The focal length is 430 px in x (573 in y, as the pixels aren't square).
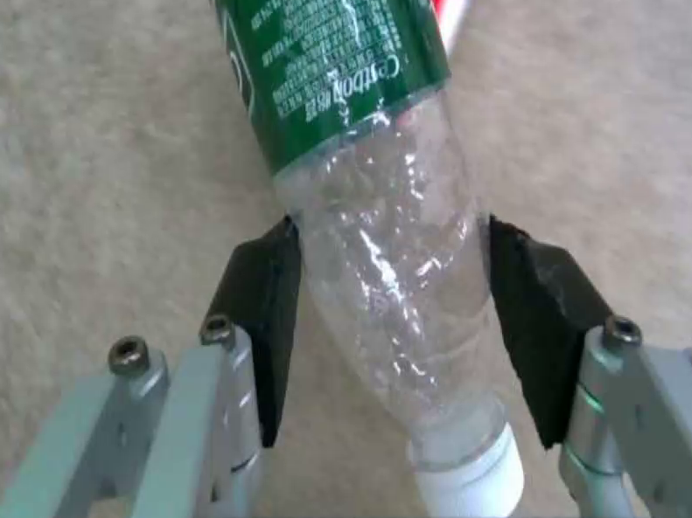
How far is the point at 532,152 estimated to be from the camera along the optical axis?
20.9 centimetres

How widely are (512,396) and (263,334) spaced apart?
0.14 meters

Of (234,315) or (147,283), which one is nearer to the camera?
(234,315)

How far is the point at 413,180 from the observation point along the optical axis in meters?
0.11

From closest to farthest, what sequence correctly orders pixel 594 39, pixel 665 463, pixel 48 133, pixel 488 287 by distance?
pixel 665 463 < pixel 488 287 < pixel 48 133 < pixel 594 39

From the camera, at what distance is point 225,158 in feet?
0.56

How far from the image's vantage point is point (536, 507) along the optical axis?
0.624ft

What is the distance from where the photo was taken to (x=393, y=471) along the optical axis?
17.4cm

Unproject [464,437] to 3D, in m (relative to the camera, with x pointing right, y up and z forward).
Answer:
(0.034, -0.038, 0.122)

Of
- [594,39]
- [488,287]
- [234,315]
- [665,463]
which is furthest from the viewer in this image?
[594,39]

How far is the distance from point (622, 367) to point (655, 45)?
23.1 centimetres

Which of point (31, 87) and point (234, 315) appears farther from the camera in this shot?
point (31, 87)

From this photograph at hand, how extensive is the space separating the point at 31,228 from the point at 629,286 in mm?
266

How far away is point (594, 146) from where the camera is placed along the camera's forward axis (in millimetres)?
220

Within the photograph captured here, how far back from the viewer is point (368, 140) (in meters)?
0.11

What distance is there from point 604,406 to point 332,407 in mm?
106

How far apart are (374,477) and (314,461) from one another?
25mm

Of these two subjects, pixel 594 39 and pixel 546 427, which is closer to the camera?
pixel 546 427

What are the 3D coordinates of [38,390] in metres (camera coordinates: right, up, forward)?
(-0.104, -0.033, 0.146)

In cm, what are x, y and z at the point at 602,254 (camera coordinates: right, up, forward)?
(13.1, 0.2, 21.4)

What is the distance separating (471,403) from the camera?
0.12m

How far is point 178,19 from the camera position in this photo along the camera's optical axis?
0.564 feet

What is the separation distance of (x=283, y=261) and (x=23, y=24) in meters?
0.13
